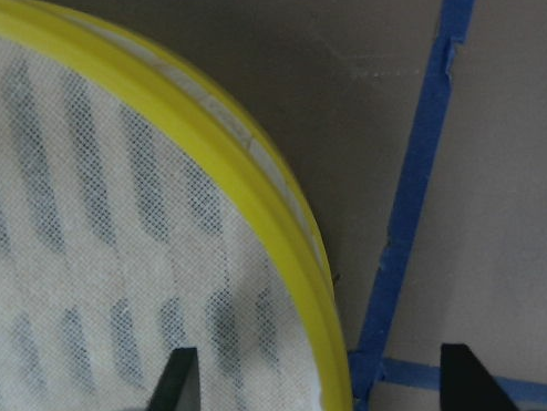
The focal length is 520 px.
measured depth of point <388, 103>: 16.7 centimetres
measured depth of point <364, 65>: 16.4 centimetres
measured depth of point <414, 261>: 18.2 centimetres
measured depth of point <540, 355>: 19.2 centimetres
measured depth of point <96, 19>: 14.9 centimetres
measured depth of point <398, 29>: 16.1 centimetres
point <69, 298> range from camera: 16.1 centimetres
Euclidean point <364, 65>–point <398, 29>: 1.5 centimetres
